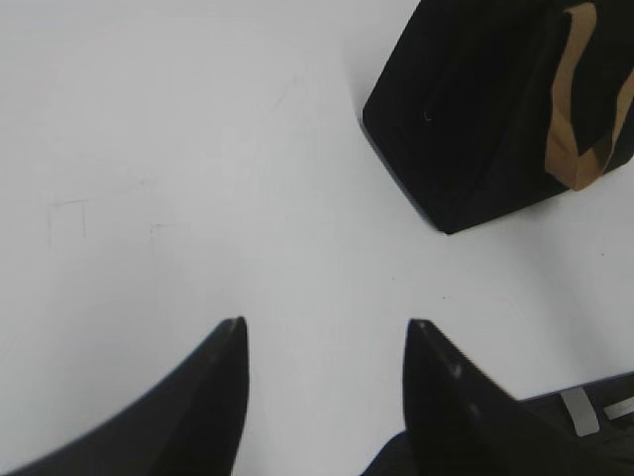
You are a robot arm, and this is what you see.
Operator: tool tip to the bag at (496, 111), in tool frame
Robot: Right by 108 mm, then up by 31 mm, then forward by 213 mm
